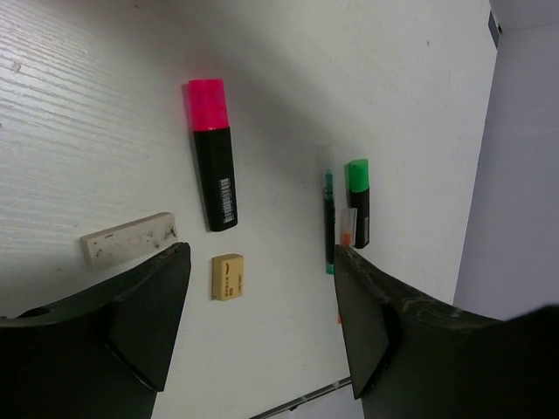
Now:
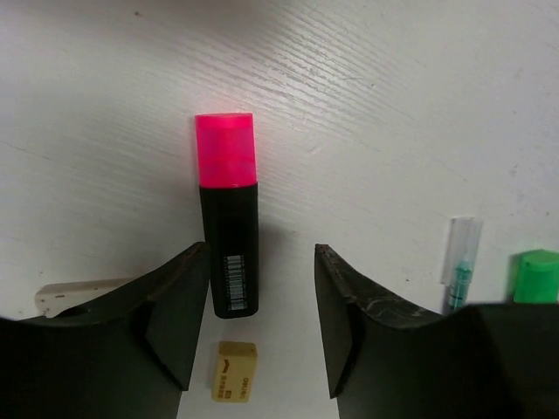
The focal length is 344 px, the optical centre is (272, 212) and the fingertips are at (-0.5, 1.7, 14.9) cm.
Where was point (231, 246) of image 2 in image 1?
[221, 172]
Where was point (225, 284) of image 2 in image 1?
[220, 202]
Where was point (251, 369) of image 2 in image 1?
[241, 267]
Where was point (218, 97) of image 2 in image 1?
[194, 69]
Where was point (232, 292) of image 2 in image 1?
[225, 208]
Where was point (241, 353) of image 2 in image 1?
[234, 256]
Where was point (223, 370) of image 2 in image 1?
[225, 272]
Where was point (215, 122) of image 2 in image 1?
[200, 85]
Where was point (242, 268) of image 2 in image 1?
[229, 188]
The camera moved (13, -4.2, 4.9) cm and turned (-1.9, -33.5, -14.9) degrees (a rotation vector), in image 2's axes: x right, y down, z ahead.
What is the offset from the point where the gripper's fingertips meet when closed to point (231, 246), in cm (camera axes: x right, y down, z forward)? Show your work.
Match in image 1: (221, 172)
Lens distortion: small
Without the rotation = (221, 172) rotated by (1.9, 33.5, 14.9) degrees = (447, 171)
Shift in x = 447 − 231 = 216 px
Pixels from centre = 447 − 272 = 175 px
Depth = (focal length × move right − pixels from centre × move ahead) ÷ shift = (344 × 13 − 175 × 4.9) ÷ 216 = (4472 − 857.5) ÷ 216 = 3614.5 ÷ 216 = 16.7 cm
Right of the camera = (x − centre x) × depth ÷ focal length = (231 − 272) × 16.7 ÷ 344 = -2.0 cm
Down from the camera = (y − centre y) × depth ÷ focal length = (246 − 212) × 16.7 ÷ 344 = 1.7 cm
From the fingertips = (right, down, depth) − fingertips = (-2.0, 1.7, 16.7) − (-0.5, 1.7, 14.9) = (-1.5, 0.0, 1.8) cm
If I closed now, would that point be between the fingertips? maybe
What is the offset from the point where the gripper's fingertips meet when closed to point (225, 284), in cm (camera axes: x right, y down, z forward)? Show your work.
Match in image 1: (220, 202)
Lens distortion: small
Without the rotation = (220, 202) rotated by (1.9, 33.5, 14.9) degrees = (436, 203)
Shift in x = 436 − 225 = 211 px
Pixels from centre = 436 − 272 = 164 px
Depth = (focal length × move right − pixels from centre × move ahead) ÷ shift = (344 × 13 − 164 × 4.9) ÷ 211 = (4472 − 803.6) ÷ 211 = 3668.4 ÷ 211 = 17.4 cm
Right of the camera = (x − centre x) × depth ÷ focal length = (225 − 272) × 17.4 ÷ 344 = -2.4 cm
Down from the camera = (y − centre y) × depth ÷ focal length = (284 − 212) × 17.4 ÷ 344 = 3.6 cm
From the fingertips = (right, down, depth) − fingertips = (-2.4, 3.6, 17.4) − (-0.5, 1.7, 14.9) = (-1.9, 1.9, 2.5) cm
If I closed now, would that point be between the fingertips? no
